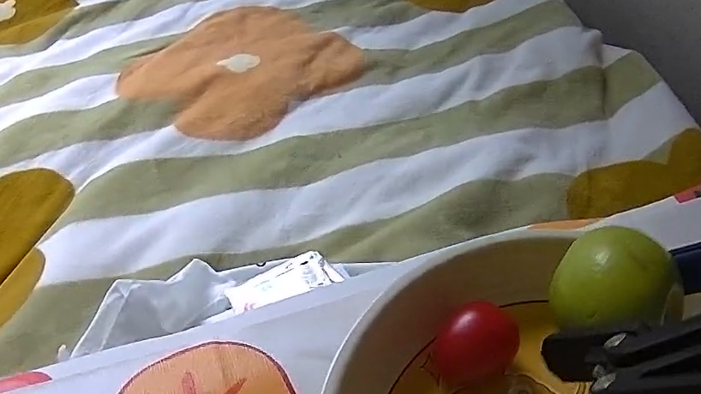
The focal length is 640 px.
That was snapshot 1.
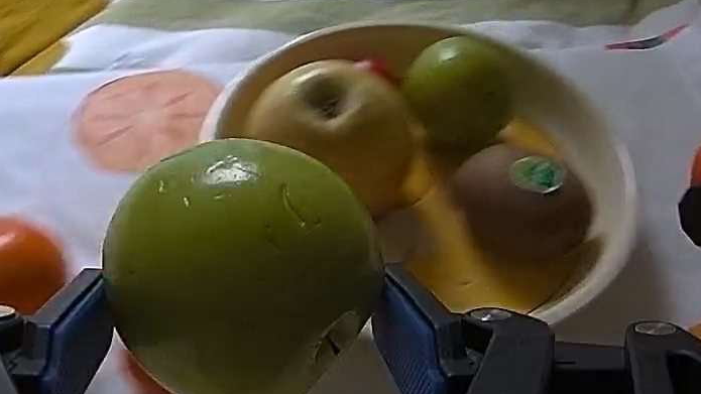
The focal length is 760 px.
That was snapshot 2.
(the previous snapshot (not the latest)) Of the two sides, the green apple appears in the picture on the right.
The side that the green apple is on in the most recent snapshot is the left.
